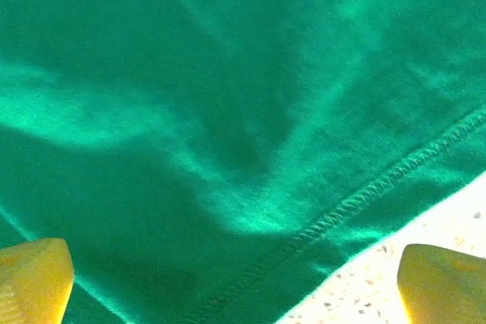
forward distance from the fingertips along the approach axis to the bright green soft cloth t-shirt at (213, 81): 6 centimetres
